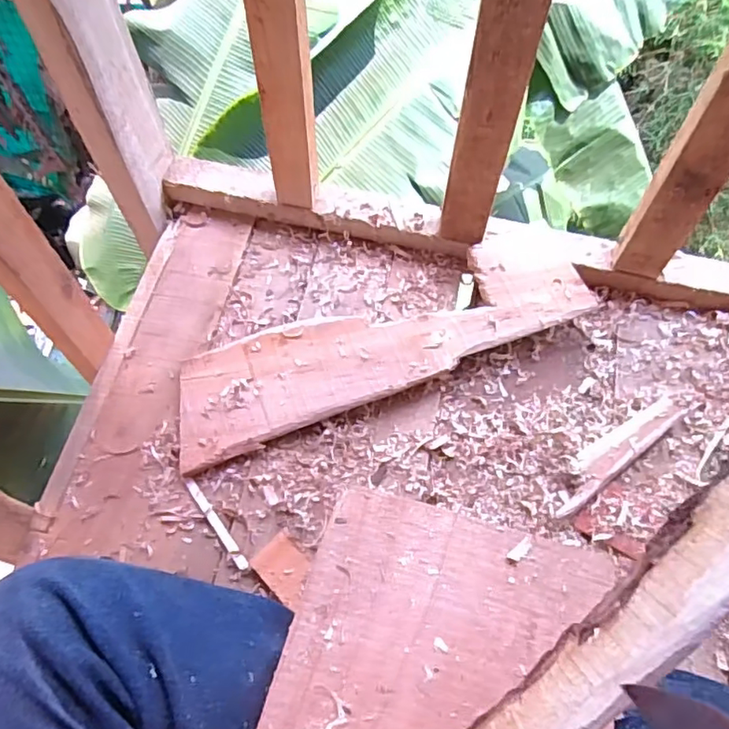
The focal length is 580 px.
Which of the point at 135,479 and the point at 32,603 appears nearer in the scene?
the point at 32,603

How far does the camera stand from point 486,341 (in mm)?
621

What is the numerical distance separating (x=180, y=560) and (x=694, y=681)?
43.0 cm

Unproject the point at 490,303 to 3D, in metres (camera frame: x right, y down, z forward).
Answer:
(0.138, -0.067, 0.635)

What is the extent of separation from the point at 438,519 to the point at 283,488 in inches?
8.64

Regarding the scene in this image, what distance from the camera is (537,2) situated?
1.441ft

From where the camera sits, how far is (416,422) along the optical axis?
61.2 centimetres

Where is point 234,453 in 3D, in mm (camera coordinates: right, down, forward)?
(-132, 90, 584)

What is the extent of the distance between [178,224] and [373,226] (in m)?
0.251

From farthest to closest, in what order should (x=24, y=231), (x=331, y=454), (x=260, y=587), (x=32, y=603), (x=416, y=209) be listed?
1. (x=416, y=209)
2. (x=331, y=454)
3. (x=260, y=587)
4. (x=24, y=231)
5. (x=32, y=603)

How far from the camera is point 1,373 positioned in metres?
1.049

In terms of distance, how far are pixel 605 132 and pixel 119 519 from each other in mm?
1536

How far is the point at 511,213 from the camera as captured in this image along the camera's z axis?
2.143 m

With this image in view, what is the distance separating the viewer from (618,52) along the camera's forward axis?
143.7cm

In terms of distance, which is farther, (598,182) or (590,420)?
(598,182)

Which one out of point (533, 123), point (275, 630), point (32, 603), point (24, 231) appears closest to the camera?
point (32, 603)

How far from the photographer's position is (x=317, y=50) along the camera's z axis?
1.337 metres

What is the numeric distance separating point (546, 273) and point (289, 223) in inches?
12.56

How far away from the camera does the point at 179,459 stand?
58.8 centimetres

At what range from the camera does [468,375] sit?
64.3 centimetres

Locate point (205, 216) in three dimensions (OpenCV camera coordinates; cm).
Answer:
(-20.1, -18.7, 72.8)

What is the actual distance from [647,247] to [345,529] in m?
0.448

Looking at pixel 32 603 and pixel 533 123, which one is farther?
pixel 533 123
